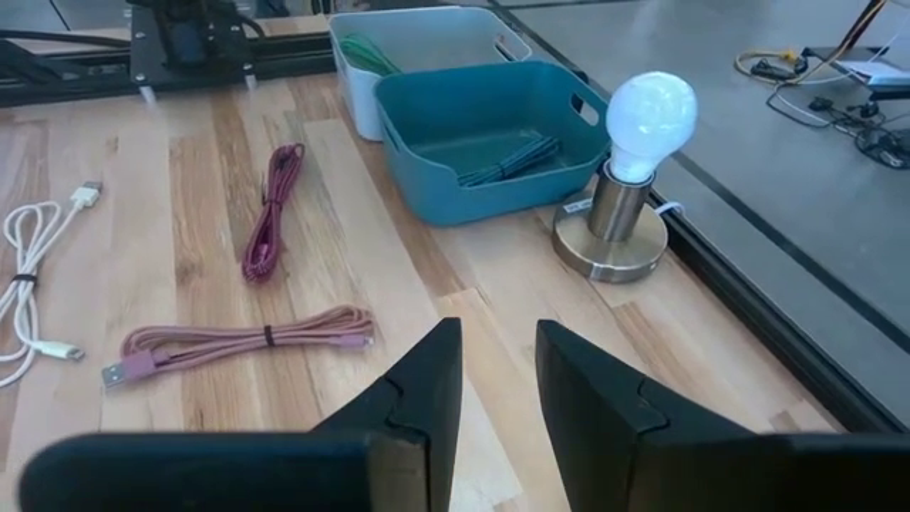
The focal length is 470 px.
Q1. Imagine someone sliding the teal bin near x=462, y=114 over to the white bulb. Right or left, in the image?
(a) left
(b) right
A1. b

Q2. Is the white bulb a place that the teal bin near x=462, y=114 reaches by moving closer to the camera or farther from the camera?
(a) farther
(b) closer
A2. b

